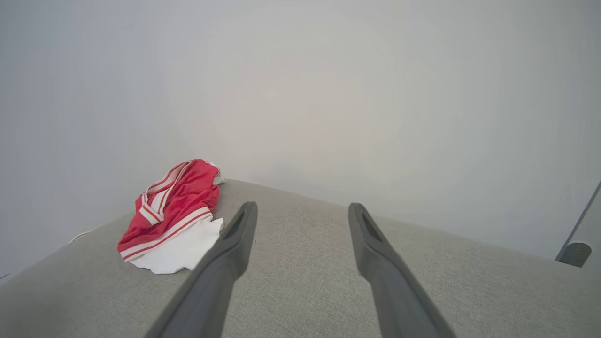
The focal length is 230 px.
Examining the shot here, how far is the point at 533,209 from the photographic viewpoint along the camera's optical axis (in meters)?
0.440

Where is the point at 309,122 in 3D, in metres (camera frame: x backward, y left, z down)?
(-0.622, -0.027, -0.123)

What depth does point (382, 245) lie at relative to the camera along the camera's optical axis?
0.266 ft

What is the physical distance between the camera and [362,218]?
9.6 centimetres

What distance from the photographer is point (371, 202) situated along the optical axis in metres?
0.620

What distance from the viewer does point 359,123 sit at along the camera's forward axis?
0.555 metres

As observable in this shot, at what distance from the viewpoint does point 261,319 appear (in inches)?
9.96

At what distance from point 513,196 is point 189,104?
3.131 ft

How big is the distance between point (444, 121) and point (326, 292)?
1.330 feet

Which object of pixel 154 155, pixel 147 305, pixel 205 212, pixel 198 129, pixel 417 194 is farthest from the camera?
pixel 154 155

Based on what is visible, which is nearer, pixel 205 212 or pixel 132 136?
pixel 205 212

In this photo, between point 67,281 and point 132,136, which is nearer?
point 67,281

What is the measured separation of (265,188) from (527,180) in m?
0.534

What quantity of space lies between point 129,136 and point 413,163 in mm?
1105

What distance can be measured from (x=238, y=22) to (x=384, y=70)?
0.407 meters

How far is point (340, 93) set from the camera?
1.804ft

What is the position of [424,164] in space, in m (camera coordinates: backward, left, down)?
(-0.517, -0.281, -0.010)

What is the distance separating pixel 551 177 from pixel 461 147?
160 millimetres

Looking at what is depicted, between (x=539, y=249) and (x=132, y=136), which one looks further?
(x=132, y=136)

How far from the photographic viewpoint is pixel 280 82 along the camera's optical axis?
61.7 cm

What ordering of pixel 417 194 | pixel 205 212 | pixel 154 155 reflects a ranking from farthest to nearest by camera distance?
1. pixel 154 155
2. pixel 417 194
3. pixel 205 212

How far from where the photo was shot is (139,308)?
11.11 inches

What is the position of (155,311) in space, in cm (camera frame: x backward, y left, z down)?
(-27.6, 17.6, 17.4)
